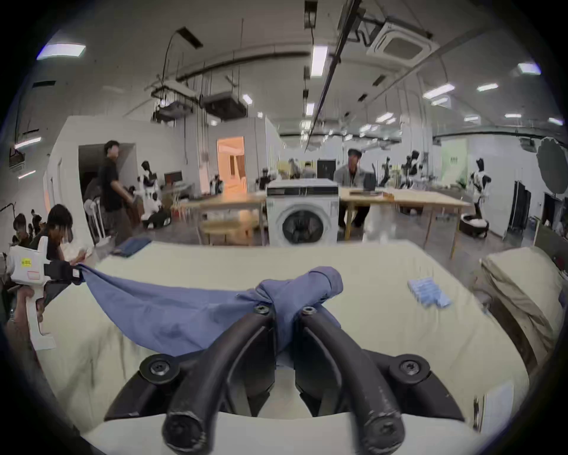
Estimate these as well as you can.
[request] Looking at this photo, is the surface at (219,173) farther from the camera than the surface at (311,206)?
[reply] Yep.
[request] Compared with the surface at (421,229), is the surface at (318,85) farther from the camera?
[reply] Yep.
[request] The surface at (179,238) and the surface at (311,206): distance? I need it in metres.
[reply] ~2.38 m.
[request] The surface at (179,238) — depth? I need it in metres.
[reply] ~2.53 m.
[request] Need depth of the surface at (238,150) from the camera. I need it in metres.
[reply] ~5.97 m.
